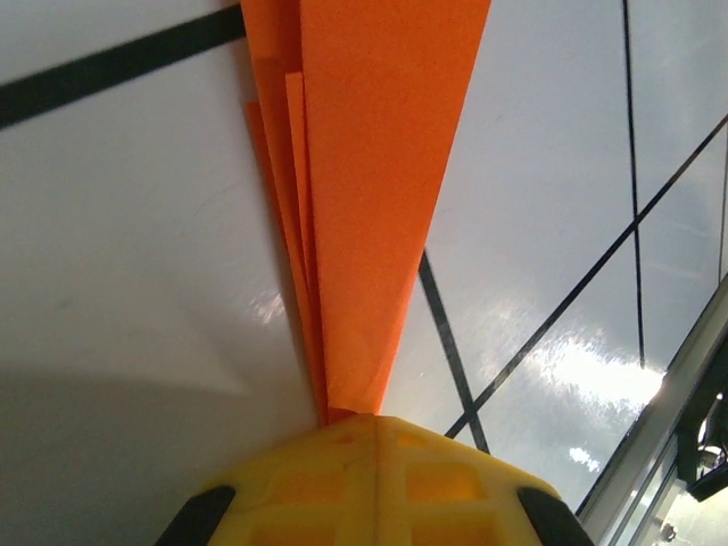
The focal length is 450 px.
depth at the layered plane at (x=381, y=171)	7.4 cm
est. distance pixel (x=568, y=19) to pixel (x=448, y=189)	5.9 cm
deeper object, pixel (x=269, y=129) vs pixel (x=625, y=422)	pixel (x=625, y=422)
distance camera to pixel (x=458, y=133)	9.6 cm
